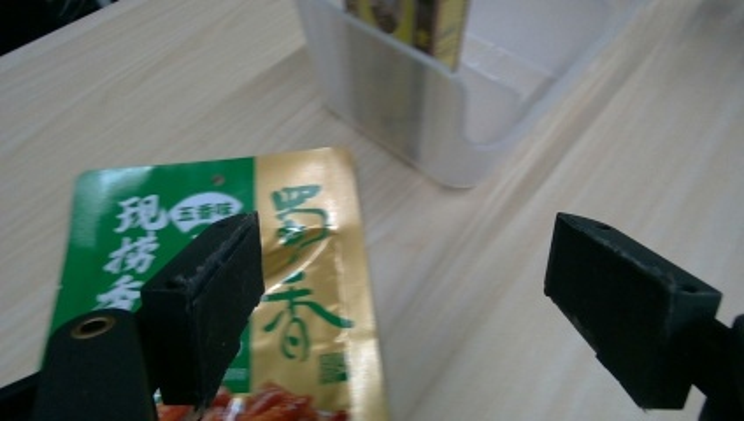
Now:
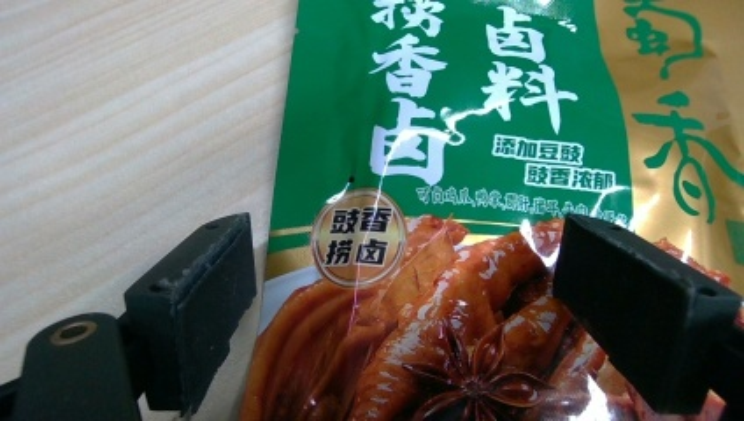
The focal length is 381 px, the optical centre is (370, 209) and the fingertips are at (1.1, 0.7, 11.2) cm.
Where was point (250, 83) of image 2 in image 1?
[31, 326]
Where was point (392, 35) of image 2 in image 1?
[112, 279]
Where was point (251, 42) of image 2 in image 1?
[37, 295]
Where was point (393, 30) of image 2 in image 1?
[115, 274]
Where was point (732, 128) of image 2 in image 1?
[338, 284]
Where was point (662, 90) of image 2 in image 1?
[287, 272]
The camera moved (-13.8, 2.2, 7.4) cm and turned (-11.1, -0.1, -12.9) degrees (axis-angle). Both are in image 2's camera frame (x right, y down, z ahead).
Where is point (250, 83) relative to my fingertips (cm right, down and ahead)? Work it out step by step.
Same point in image 1: (31, 326)
Lens distortion: small
Corrected for the turn = (31, 326) rotated by (11.1, 0.1, 12.9) degrees = (30, 174)
Parallax in x = 30 - 250 = -220 px
Pixels from centre = 30 - 370 = -340 px
Depth = (focal length · move right - pixels from centre · move ahead) / parallax = (381 · (-13.8) - (-340) · 7.4) / (-220) = (-5257.8 - (-2516)) / (-220) = -2741.8 / (-220) = 12.5 cm
Right of the camera = (x - centre x) · depth / focal length = (250 - 370) · 12.5 / 381 = -3.9 cm
Down from the camera = (y - centre y) · depth / focal length = (83 - 209) · 12.5 / 381 = -4.1 cm
From the fingertips = (right, down, depth) - fingertips = (-3.9, -4.1, 12.5) - (1.1, 0.7, 11.2) = (-5.0, -4.8, 1.3) cm
If I closed now, would that point be between the fingertips? no
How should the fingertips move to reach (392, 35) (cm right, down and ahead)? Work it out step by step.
Same point in image 1: (112, 279)
Lens distortion: small
Corrected for the turn = (112, 279) rotated by (11.1, 0.1, 12.9) degrees = (113, 146)
Parallax in x = 113 - 392 = -279 px
Pixels from centre = 113 - 370 = -257 px
Depth = (focal length · move right - pixels from centre · move ahead) / parallax = (381 · (-13.8) - (-257) · 7.4) / (-279) = (-5257.8 - (-1901.8)) / (-279) = -3356 / (-279) = 12.0 cm
Right of the camera = (x - centre x) · depth / focal length = (392 - 370) · 12.0 / 381 = 0.7 cm
Down from the camera = (y - centre y) · depth / focal length = (35 - 209) · 12.0 / 381 = -5.5 cm
From the fingertips = (right, down, depth) - fingertips = (0.7, -5.5, 12.0) - (1.1, 0.7, 11.2) = (-0.4, -6.2, 0.8) cm
If I closed now, would that point be between the fingertips? no
